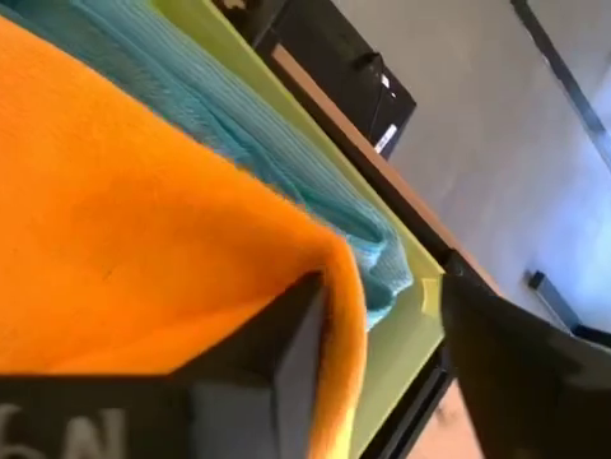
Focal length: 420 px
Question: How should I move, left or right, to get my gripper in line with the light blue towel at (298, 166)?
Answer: Left.

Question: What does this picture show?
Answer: It is a tilted close-up of orange and light blue cloths in a yellow-green container, with dark gripper parts at the edge and a grey floor beyond.

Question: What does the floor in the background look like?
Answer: It is a smooth, grey floor with a bluish shine on one side.

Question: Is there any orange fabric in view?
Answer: Yes, there is.

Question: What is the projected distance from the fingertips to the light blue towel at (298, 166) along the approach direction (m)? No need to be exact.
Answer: ~0.06 meters.

